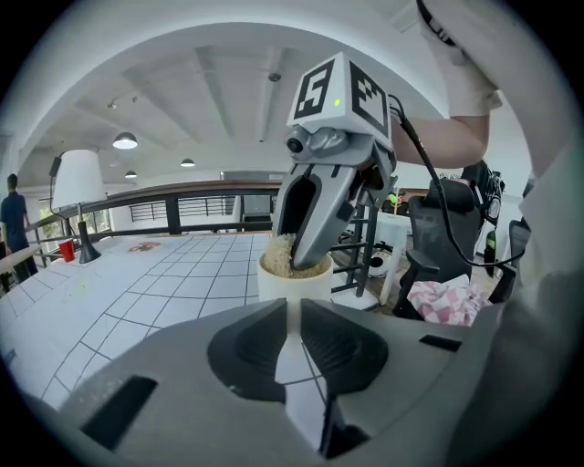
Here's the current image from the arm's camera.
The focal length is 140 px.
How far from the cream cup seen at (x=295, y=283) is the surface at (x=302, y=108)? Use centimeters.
16.5 cm.
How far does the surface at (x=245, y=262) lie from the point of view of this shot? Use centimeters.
33.4 cm.
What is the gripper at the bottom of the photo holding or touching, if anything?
The gripper has its black fingers around the lower part of a cream cup.
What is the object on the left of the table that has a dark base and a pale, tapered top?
It is a table lamp.
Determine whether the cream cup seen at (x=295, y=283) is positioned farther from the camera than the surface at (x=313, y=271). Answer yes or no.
No.
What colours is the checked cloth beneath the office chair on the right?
Pink and white.
